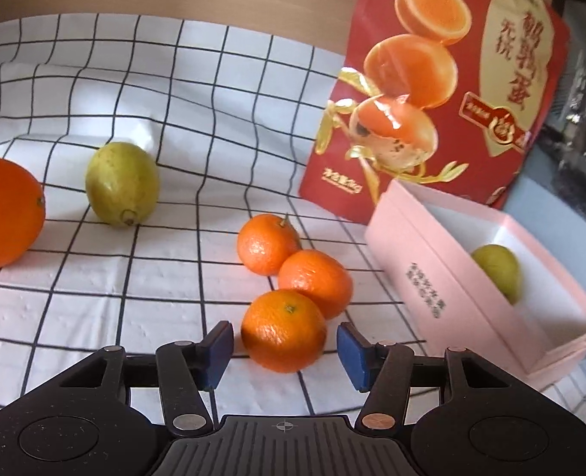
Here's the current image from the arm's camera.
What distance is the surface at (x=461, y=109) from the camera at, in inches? 10.3in from the camera.
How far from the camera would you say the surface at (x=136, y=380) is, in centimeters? I'd say 8.0cm.
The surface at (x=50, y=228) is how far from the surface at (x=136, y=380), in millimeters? About 178mm.
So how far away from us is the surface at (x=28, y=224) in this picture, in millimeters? The surface at (x=28, y=224) sits about 142mm away.
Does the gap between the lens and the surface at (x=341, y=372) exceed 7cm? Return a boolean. true
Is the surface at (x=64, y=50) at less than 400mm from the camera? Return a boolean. true
